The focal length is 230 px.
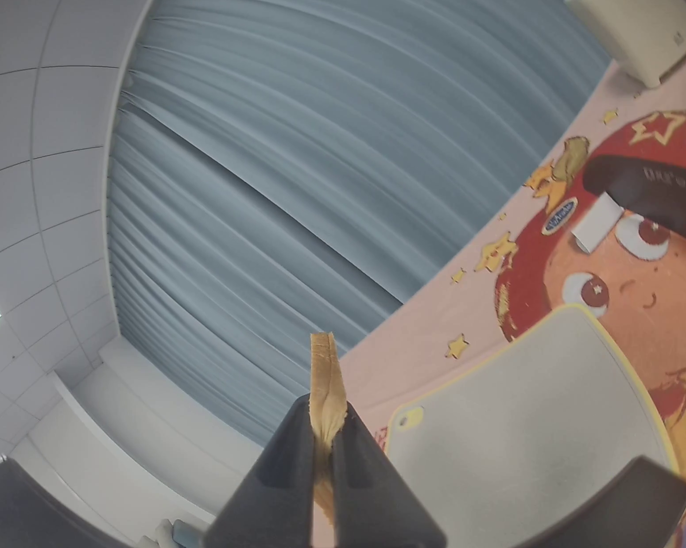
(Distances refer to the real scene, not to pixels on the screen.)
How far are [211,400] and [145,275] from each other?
1682 millimetres

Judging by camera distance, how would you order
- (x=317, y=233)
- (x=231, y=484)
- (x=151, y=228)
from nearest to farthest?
(x=317, y=233)
(x=151, y=228)
(x=231, y=484)

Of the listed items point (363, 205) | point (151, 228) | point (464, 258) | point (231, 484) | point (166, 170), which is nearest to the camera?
point (464, 258)

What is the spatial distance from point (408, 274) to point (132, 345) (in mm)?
3829

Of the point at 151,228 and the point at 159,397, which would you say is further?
the point at 159,397

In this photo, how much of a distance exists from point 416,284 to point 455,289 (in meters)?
0.647

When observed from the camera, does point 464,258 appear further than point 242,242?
No

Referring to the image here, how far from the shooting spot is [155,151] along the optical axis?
3.446 feet

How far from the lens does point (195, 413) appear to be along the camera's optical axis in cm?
242.1

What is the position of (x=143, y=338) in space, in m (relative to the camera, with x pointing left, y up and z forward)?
(2.447, -0.788, 2.173)

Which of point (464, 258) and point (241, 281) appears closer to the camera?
point (464, 258)

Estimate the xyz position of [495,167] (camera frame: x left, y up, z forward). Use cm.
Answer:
(-56.9, 39.4, 73.0)

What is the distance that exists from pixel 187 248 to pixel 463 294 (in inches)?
60.61

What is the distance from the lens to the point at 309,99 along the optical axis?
0.786 metres

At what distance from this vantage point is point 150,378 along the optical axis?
2373mm

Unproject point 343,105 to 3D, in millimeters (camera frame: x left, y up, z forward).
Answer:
(-11, 657, 779)

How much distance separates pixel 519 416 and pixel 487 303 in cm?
16.3

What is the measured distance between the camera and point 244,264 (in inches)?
47.88

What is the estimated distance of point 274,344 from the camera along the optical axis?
56.87 inches

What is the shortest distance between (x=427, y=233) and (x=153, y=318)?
253.9 centimetres

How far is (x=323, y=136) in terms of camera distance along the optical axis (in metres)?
0.867

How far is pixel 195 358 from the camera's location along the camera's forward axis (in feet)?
6.214

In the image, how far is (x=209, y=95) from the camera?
0.857m
